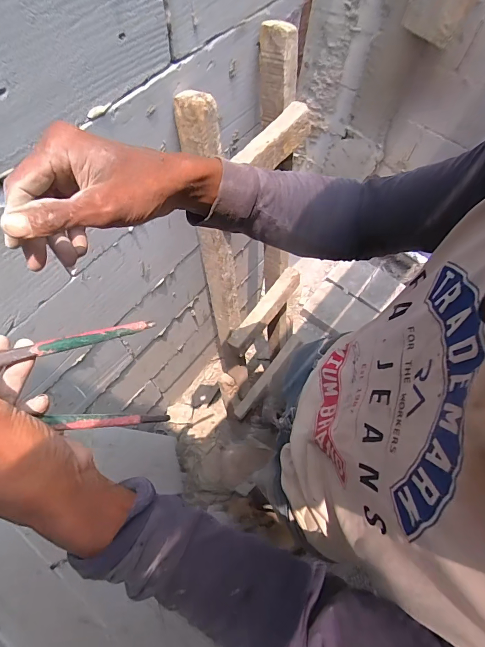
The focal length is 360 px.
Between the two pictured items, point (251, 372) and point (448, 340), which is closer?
point (448, 340)

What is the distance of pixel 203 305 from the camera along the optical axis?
3.747 feet

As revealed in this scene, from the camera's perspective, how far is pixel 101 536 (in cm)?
24.3

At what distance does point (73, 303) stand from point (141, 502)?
436 millimetres

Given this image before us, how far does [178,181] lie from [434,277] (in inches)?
9.43

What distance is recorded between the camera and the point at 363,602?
0.895ft

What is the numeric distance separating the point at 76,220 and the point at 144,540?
0.236 m

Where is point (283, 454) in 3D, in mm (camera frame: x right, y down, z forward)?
(62, 196, 532)

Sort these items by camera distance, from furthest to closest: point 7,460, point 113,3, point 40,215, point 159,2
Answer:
point 159,2
point 113,3
point 40,215
point 7,460

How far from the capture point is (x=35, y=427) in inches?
9.53

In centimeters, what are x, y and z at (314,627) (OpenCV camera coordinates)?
(5.6, 23.7, 27.7)

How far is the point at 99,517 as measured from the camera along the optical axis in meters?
0.251

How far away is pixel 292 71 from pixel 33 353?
1.944 ft

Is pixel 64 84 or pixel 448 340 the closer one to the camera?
pixel 448 340

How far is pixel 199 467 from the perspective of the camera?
1317 mm

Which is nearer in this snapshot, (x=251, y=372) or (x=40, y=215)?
(x=40, y=215)

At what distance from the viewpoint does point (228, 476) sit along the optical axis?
1.331 m

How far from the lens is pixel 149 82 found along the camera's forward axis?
0.473 meters

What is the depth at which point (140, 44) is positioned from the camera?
0.430m

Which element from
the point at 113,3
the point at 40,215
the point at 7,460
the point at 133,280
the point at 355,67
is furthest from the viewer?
the point at 355,67

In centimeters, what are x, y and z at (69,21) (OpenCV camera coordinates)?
(-17.2, -30.1, 35.4)

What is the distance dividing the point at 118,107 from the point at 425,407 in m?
0.490

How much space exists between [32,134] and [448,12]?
4.258ft
